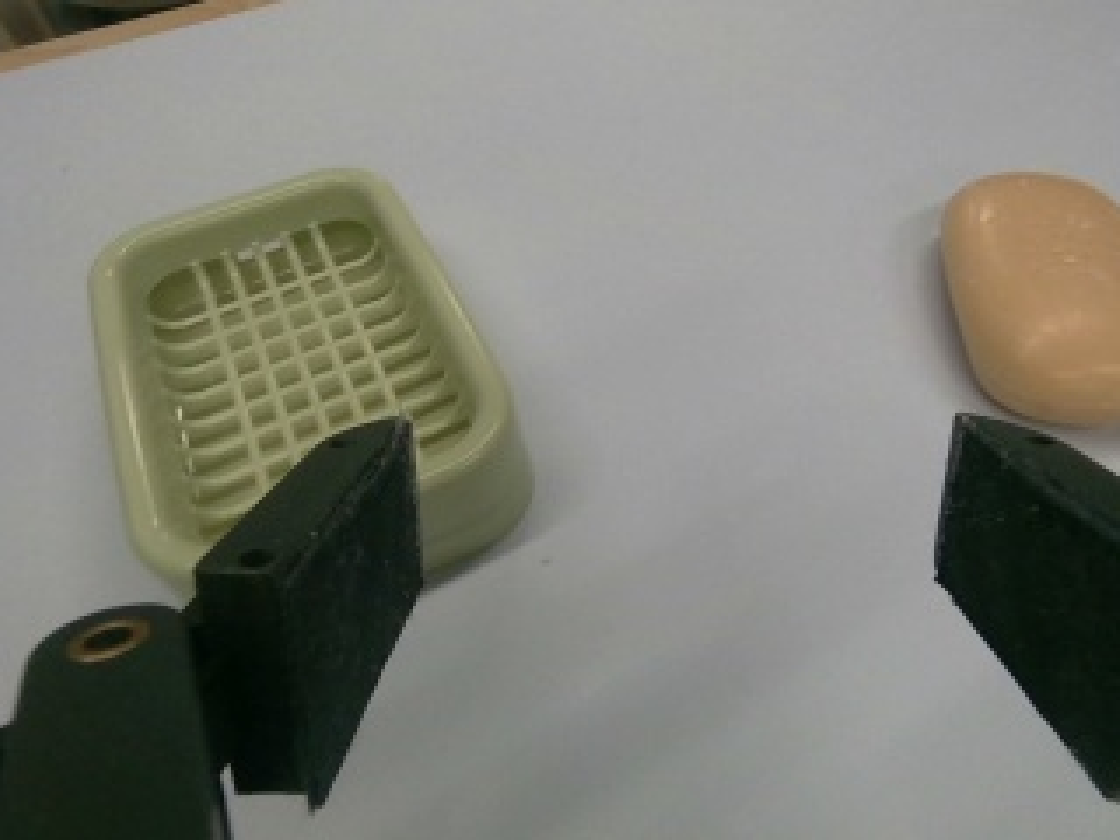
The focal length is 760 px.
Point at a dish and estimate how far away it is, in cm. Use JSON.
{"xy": [302, 372], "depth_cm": 19.7}
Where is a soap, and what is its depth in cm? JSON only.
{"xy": [1062, 295], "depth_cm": 19.9}
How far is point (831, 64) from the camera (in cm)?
31.2
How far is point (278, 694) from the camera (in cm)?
6.7
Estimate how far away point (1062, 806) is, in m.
0.148
